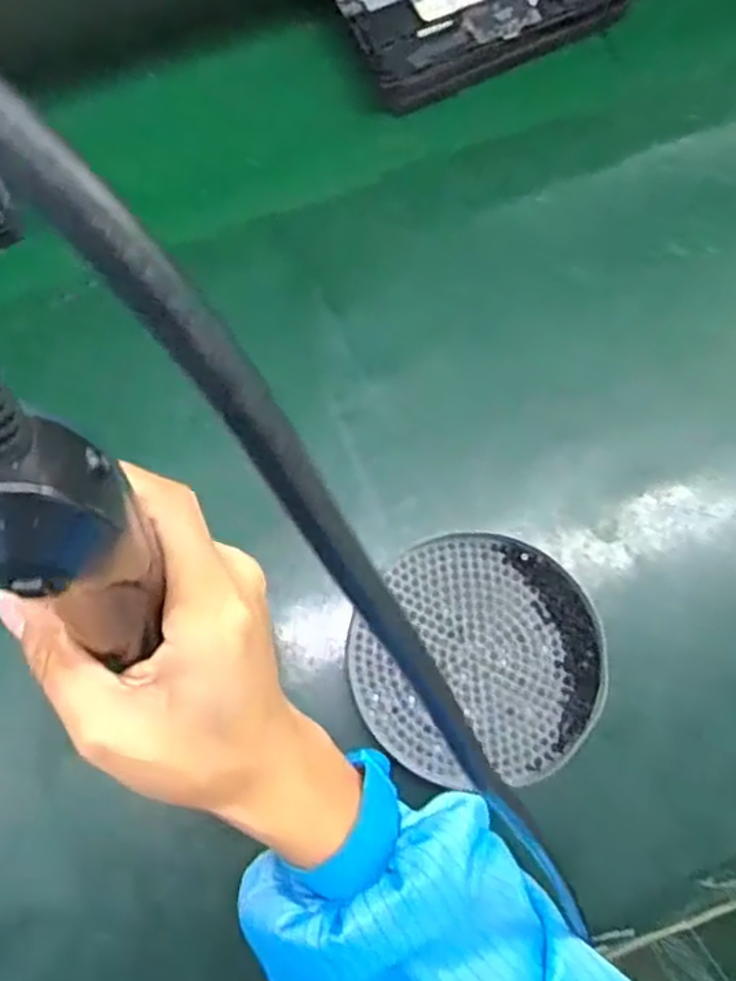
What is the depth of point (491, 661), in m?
0.370
